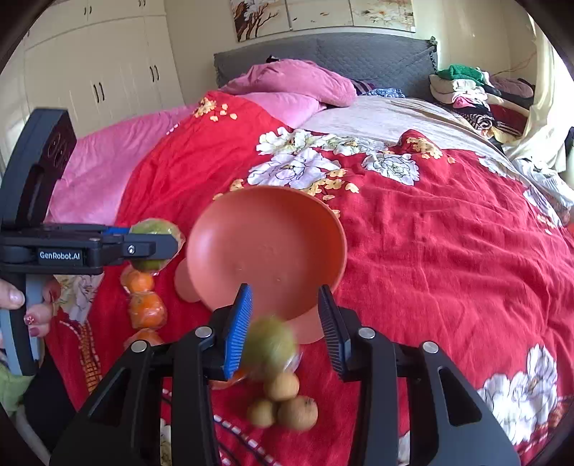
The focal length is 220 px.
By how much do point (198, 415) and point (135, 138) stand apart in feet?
1.737

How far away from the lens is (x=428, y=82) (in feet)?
3.931

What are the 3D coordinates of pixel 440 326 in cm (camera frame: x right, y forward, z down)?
(12.0, 12.8, 7.0)

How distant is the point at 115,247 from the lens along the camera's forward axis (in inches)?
4.08

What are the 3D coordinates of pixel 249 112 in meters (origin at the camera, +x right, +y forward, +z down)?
(-0.083, 0.461, -0.296)

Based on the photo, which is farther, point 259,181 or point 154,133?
point 154,133

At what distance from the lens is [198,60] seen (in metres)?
1.797

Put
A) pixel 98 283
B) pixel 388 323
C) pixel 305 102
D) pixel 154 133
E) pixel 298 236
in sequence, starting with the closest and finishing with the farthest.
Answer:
pixel 388 323 < pixel 298 236 < pixel 98 283 < pixel 154 133 < pixel 305 102

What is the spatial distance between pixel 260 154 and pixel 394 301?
1.321ft

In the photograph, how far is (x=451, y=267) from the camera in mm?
172

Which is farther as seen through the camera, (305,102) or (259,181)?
(305,102)

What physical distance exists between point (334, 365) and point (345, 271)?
0.419 ft

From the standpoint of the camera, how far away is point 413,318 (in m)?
0.142

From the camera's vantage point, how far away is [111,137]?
35.7 cm

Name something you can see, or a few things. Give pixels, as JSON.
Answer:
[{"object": "blurred green-yellow fruit", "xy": [271, 346]}]

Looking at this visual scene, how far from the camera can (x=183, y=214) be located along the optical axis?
0.311m

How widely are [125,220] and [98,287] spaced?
17.5cm

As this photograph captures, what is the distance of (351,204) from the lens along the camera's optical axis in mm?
262
